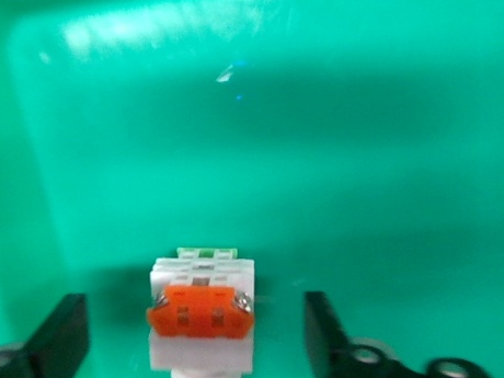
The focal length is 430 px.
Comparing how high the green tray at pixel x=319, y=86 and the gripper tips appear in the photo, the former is higher.
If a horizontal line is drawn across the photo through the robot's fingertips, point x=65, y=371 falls below it.
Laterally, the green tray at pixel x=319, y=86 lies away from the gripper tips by 2 in right.
